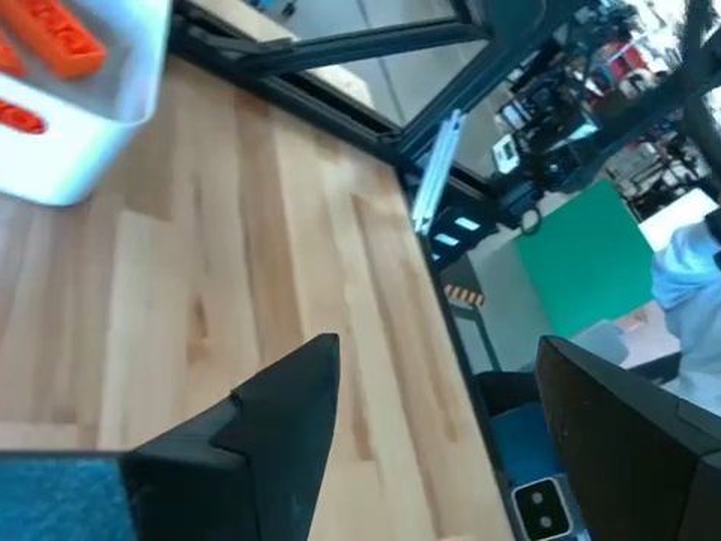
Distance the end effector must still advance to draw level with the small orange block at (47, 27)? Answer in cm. about 26.5 cm
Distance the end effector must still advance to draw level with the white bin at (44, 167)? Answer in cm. about 16.2 cm
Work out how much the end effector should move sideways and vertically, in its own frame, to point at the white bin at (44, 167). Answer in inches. left by 7.9 in / up by 0.9 in
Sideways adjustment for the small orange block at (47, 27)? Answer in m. left by 0.251 m
